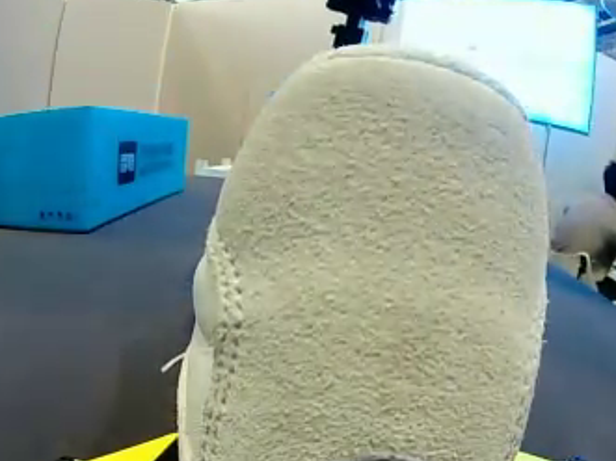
Query: How much deeper does the spot at pixel (283, 2) sit in the image than the spot at pixel (430, 400) (cm)? Just the number.
Result: 219.3
Query: Find the depth of the spot at pixel (522, 216). Measure in cm. Just the number.
Result: 6.0
Query: How far off is the spot at pixel (187, 45) from whoever took this picture (cm)? Just the number.
Result: 245.2
